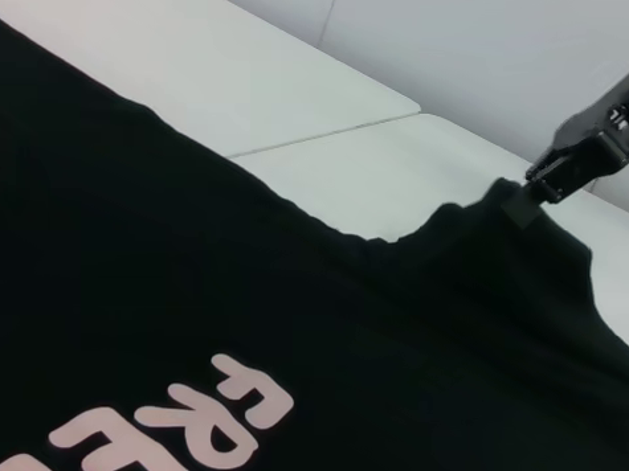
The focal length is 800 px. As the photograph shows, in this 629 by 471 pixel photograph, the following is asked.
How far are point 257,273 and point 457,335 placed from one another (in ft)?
0.396

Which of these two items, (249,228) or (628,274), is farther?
(628,274)

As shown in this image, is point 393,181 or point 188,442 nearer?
point 188,442

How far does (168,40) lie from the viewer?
2.534 ft

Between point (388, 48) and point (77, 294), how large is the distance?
608mm

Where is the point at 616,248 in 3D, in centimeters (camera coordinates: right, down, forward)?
(26.7, 1.1, 71.4)

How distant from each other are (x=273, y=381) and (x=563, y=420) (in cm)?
16.1

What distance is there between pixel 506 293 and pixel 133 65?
37.6 centimetres

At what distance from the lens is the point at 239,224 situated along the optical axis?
499 mm

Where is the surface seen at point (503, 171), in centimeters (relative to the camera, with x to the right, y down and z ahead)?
(18.6, -6.3, 79.0)

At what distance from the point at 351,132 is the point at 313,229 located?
0.231 metres

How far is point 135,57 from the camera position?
0.699 meters

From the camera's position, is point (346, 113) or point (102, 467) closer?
point (102, 467)

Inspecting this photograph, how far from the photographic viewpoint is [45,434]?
1.019 ft

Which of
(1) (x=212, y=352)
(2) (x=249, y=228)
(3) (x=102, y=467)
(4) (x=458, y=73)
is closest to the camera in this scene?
(3) (x=102, y=467)

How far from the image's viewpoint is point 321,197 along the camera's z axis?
59.0 centimetres

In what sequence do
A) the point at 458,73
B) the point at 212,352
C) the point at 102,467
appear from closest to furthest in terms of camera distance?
the point at 102,467
the point at 212,352
the point at 458,73

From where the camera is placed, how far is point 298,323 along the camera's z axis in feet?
1.409

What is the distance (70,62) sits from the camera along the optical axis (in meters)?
0.641

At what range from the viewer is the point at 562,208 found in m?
0.759

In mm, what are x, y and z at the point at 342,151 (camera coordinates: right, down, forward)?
(24, -72, 684)

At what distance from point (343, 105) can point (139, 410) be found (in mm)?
509

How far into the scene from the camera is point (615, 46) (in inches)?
31.51
